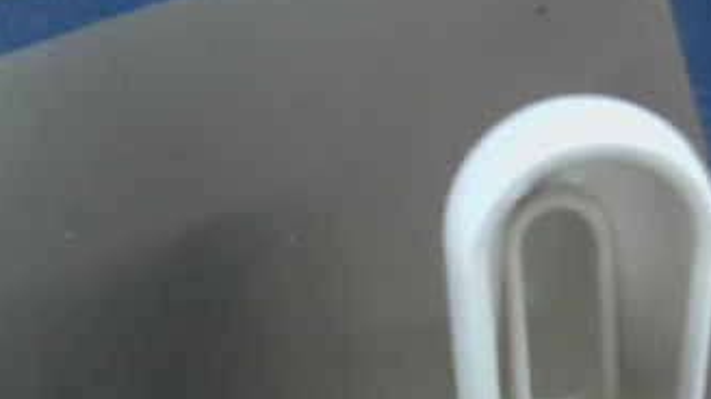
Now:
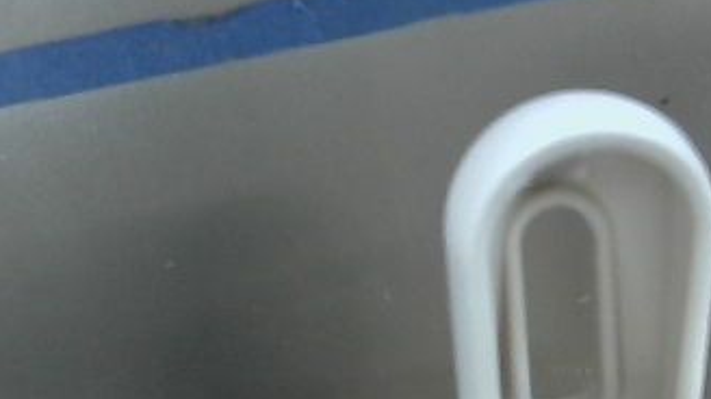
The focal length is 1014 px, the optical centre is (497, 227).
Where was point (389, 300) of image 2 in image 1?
[294, 244]
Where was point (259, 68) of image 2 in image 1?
[127, 26]
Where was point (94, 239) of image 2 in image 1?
out of view
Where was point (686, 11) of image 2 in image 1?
out of view
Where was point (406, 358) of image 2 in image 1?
[320, 300]
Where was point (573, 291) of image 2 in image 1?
hidden
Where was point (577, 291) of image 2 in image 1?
hidden
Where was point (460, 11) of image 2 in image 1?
out of view
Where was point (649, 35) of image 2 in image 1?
out of view
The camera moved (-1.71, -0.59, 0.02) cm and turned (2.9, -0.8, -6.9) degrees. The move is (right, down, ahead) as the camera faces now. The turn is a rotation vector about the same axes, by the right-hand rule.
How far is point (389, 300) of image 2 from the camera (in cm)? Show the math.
Match in image 1: (294, 244)
Lens distortion: small
With the camera's turn undone = (294, 244) rotated by (-2.9, 0.8, 6.9) degrees = (305, 272)
Parallax in x = 305 - 389 = -84 px
Pixels from centre = 305 - 497 = -192 px
Depth = (focal length * move right - pixels from centre * move ahead) / parallax = (1014 * (-1.71) - (-192) * 0.02) / (-84) = (-1733.94 - (-3.84)) / (-84) = -1730.1 / (-84) = 20.6 cm
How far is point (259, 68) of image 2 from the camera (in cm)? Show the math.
Match in image 1: (127, 26)
Lens distortion: small
With the camera's turn undone = (127, 26) rotated by (-2.9, 0.8, 6.9) degrees = (170, 38)
Parallax in x = 170 - 259 = -89 px
Pixels from centre = 170 - 497 = -327 px
Depth = (focal length * move right - pixels from centre * move ahead) / parallax = (1014 * (-1.71) - (-327) * 0.02) / (-89) = (-1733.94 - (-6.54)) / (-89) = -1727.4 / (-89) = 19.4 cm
